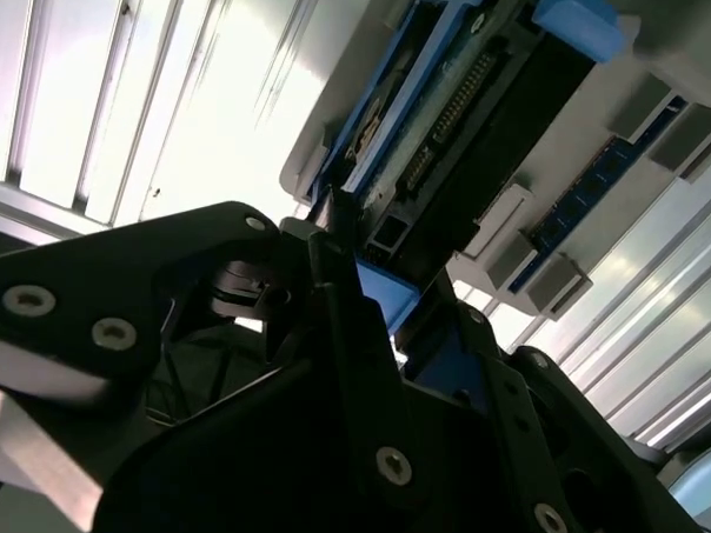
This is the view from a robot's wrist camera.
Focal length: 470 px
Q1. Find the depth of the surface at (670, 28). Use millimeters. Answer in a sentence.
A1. Seen from the camera, the surface at (670, 28) lies at a depth of 118 millimetres.

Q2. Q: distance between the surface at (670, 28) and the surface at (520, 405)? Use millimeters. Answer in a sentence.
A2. The actual distance between the surface at (670, 28) and the surface at (520, 405) is close to 103 millimetres.

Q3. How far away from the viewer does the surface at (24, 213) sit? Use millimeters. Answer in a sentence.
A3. Relative to the camera, the surface at (24, 213) sits at a depth of 293 millimetres.

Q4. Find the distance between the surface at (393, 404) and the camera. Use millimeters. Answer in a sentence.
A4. The distance between the lens and the surface at (393, 404) is 74 millimetres.

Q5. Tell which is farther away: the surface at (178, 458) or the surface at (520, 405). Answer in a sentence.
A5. Seen from the camera, of the surface at (178, 458) and the surface at (520, 405) the further one is the surface at (520, 405).

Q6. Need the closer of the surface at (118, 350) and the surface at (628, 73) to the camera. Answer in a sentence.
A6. Looking at the surface at (118, 350) and the surface at (628, 73), the camera sits closer to the surface at (118, 350).

